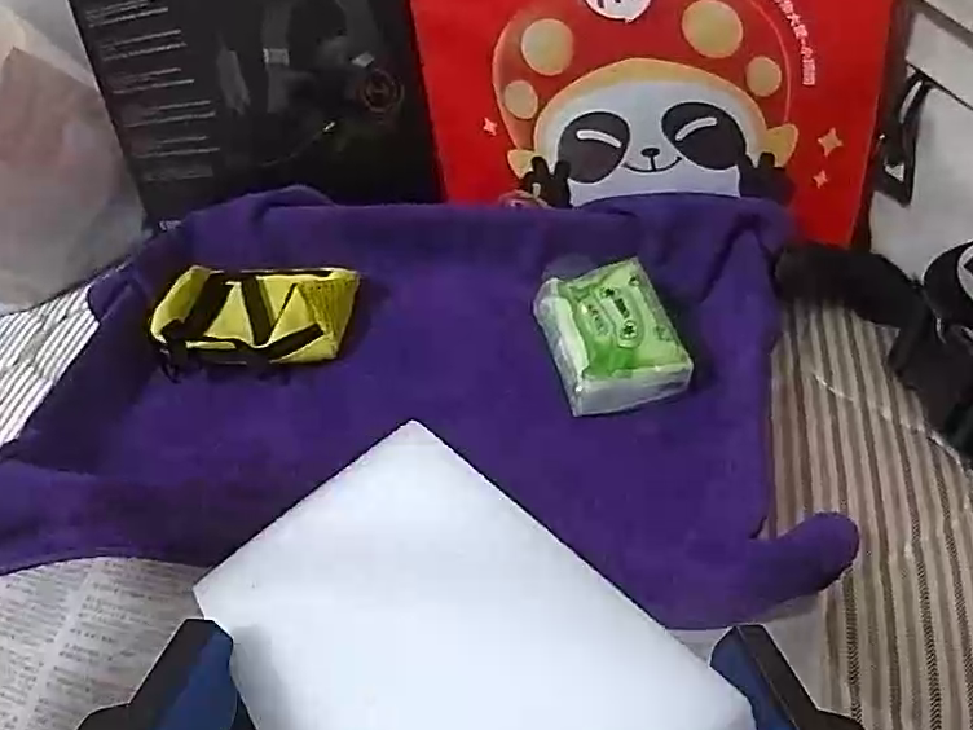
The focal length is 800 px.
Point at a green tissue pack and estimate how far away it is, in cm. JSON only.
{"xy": [615, 344], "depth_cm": 34.1}
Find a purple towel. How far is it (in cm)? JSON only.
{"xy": [459, 377], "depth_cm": 37.4}
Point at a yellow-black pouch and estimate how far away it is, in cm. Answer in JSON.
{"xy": [259, 312], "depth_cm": 40.1}
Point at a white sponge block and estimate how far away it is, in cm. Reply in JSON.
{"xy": [459, 700], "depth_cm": 9.6}
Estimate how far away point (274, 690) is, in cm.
10.5
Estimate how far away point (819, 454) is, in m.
0.324
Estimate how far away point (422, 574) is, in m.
0.108
